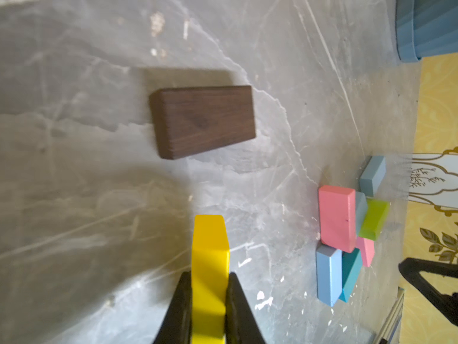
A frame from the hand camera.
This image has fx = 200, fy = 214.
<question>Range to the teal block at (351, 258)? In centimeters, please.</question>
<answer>Somewhere near 25.6 centimeters.</answer>
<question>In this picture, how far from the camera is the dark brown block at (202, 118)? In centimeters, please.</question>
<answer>About 9.7 centimeters.</answer>
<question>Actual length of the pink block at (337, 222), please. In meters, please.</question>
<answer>It measures roughly 0.062 meters.</answer>
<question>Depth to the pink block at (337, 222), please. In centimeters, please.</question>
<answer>Roughly 20.0 centimeters.</answer>
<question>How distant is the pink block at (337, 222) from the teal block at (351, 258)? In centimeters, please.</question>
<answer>Best guess: 9.9 centimeters.</answer>
